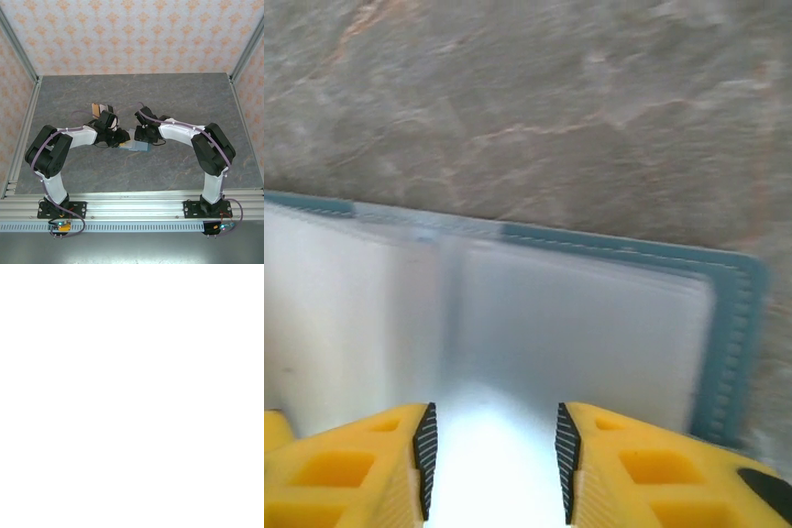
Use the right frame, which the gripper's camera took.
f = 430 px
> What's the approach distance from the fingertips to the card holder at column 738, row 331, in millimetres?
10
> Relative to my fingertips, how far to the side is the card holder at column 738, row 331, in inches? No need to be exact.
right: 2
